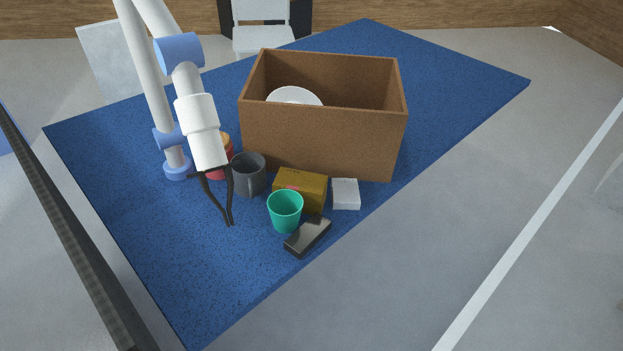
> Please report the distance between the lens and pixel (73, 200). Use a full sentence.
The z-distance from the camera to pixel (73, 200) is 1.91 m.
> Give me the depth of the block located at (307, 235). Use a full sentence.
The range from the camera to the block located at (307, 235) is 0.78 m.
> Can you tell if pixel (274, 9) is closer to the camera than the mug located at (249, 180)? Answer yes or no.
no
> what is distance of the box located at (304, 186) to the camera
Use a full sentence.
The camera is separated from the box located at (304, 186) by 0.81 m.
